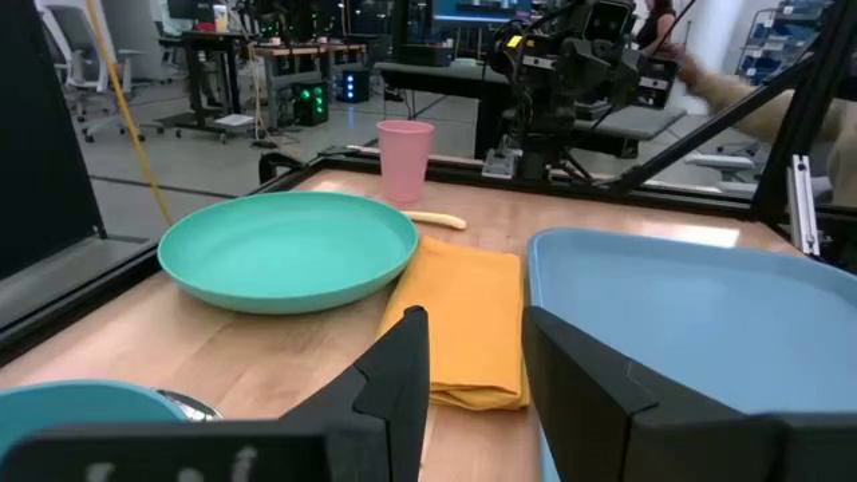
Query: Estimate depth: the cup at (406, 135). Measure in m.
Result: ~0.584 m
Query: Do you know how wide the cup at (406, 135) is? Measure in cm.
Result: ~6.7 cm
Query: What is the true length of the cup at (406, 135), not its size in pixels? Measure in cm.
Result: ~11.7 cm
